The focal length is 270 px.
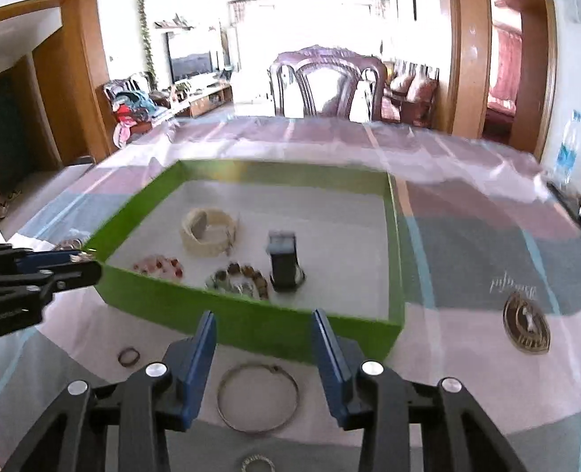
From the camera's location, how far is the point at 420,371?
18.7 centimetres

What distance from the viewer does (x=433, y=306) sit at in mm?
237

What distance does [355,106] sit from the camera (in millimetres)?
971

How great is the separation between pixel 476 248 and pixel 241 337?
30.1 cm

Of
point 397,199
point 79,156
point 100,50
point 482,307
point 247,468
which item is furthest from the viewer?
point 79,156

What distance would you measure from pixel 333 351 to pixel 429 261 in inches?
9.68

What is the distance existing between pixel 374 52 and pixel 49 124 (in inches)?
229.05

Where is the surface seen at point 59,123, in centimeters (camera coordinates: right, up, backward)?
(-311.5, 163.6, -254.0)

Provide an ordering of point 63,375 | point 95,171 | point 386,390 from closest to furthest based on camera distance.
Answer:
1. point 386,390
2. point 63,375
3. point 95,171

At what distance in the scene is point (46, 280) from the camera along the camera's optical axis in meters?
0.108

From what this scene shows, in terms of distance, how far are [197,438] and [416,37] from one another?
395.1 centimetres

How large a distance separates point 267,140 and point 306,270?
40.9cm

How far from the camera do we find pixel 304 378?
189 millimetres

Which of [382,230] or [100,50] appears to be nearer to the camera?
[382,230]

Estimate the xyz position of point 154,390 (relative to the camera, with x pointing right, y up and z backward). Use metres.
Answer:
(-0.037, -0.044, -0.061)

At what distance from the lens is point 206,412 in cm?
16.6

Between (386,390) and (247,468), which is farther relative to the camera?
(247,468)

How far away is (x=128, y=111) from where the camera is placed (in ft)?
7.924

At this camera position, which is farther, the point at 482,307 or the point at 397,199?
the point at 397,199

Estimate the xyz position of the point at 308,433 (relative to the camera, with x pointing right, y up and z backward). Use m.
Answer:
(0.016, -0.136, -0.155)

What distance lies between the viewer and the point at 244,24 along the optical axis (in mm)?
4411

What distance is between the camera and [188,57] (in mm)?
3680

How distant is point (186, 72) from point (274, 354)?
15.893ft
